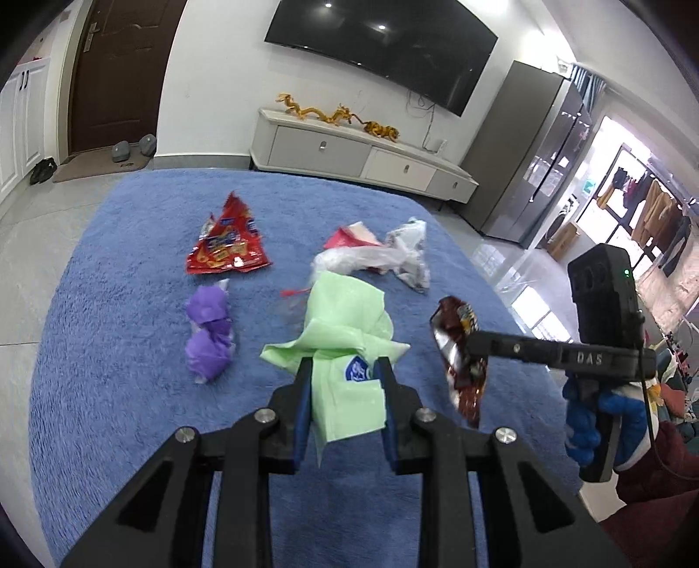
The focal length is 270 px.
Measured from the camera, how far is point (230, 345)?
174 mm

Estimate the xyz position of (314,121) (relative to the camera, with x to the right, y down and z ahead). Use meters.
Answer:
(-0.178, -0.962, 1.262)

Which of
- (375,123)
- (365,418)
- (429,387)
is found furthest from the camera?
(375,123)

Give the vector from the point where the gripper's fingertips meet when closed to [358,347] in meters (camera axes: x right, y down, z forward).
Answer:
(0.006, -0.009, -0.003)

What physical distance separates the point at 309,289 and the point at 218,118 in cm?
150.0

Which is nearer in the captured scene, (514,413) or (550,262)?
(514,413)

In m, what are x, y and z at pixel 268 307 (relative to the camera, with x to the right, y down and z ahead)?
(-0.069, 0.012, 0.229)

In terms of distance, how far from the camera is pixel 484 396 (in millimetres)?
241

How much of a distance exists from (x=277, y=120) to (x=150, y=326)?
1275mm

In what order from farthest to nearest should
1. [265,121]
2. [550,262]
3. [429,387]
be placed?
1. [550,262]
2. [265,121]
3. [429,387]

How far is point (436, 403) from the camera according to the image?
0.22 meters

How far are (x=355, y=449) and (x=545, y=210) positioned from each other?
10.427ft

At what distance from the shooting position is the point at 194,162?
1.28 m

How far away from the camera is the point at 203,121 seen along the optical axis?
1.12m

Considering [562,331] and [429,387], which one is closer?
[429,387]

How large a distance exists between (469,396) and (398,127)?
6.479 ft

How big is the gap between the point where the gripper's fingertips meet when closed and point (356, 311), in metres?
0.03

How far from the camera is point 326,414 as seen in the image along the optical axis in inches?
3.78

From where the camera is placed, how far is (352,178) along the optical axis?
5.096ft

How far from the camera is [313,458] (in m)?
0.15

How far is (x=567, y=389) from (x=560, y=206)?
327.1cm

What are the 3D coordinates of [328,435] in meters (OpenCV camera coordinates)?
(-0.007, 0.053, 0.090)

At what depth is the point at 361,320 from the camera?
0.15m

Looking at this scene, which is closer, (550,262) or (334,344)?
(334,344)

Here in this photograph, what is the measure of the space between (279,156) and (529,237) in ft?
8.92

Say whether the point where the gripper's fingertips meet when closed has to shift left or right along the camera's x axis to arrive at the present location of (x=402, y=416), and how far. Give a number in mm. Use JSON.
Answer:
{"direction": "right", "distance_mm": 20}

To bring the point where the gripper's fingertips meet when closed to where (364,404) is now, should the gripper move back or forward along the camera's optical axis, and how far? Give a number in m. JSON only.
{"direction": "back", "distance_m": 0.033}
